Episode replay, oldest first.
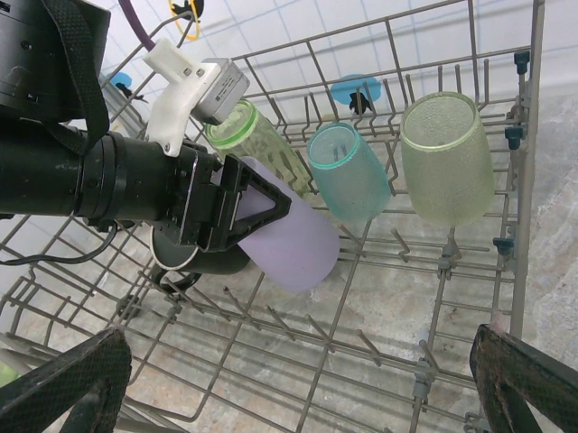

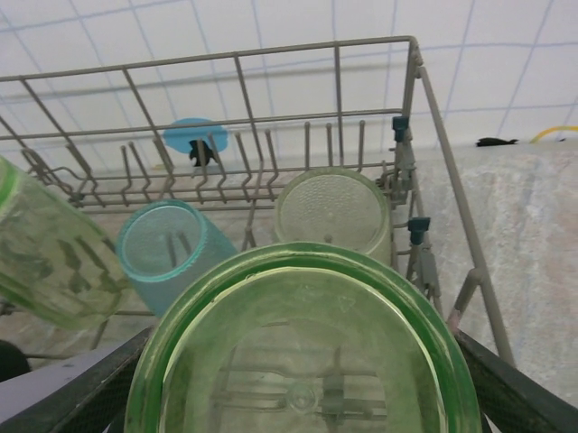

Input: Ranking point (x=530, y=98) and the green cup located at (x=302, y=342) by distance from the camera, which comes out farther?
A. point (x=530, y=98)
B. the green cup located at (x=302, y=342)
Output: A. point (x=530, y=98)
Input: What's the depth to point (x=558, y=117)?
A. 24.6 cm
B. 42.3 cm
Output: B. 42.3 cm
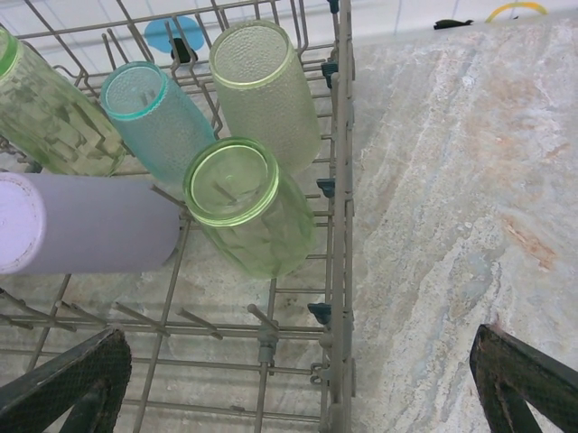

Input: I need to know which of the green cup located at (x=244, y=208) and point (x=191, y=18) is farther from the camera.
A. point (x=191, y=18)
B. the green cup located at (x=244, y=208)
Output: A. point (x=191, y=18)
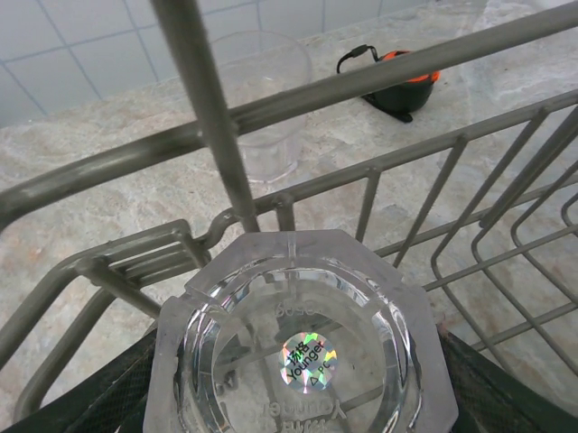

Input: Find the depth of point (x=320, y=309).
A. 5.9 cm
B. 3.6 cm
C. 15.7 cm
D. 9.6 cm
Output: D. 9.6 cm
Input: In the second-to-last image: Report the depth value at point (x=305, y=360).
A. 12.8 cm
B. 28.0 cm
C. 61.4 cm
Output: B. 28.0 cm
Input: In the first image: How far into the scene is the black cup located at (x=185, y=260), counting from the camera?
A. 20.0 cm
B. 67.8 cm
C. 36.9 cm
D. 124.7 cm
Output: C. 36.9 cm
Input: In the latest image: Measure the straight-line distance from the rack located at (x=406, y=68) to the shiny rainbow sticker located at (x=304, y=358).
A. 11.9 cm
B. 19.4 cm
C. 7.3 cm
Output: C. 7.3 cm
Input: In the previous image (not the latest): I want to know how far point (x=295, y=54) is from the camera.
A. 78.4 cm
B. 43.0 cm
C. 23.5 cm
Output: C. 23.5 cm
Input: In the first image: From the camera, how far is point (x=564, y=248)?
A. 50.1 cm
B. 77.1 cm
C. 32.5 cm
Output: C. 32.5 cm
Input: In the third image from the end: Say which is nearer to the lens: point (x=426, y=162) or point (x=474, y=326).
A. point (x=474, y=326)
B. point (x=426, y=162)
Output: A. point (x=474, y=326)
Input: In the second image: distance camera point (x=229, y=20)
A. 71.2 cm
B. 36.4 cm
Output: B. 36.4 cm
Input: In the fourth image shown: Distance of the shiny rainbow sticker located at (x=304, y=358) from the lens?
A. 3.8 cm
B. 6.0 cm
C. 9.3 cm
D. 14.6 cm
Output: C. 9.3 cm
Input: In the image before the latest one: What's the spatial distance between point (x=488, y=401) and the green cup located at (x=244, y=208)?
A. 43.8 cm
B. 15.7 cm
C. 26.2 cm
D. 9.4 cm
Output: B. 15.7 cm
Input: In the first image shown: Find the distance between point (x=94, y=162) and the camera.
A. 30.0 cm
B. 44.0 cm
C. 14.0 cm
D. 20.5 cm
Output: D. 20.5 cm
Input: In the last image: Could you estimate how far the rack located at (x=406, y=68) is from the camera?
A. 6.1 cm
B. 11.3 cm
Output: A. 6.1 cm
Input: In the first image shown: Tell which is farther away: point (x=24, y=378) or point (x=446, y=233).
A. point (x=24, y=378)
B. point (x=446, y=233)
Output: B. point (x=446, y=233)
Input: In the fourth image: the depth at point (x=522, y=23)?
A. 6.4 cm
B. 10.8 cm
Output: A. 6.4 cm
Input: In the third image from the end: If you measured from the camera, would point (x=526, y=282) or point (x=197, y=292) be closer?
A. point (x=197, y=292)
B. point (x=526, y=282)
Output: A. point (x=197, y=292)
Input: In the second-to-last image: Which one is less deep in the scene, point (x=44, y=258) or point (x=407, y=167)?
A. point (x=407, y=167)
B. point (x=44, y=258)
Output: B. point (x=44, y=258)
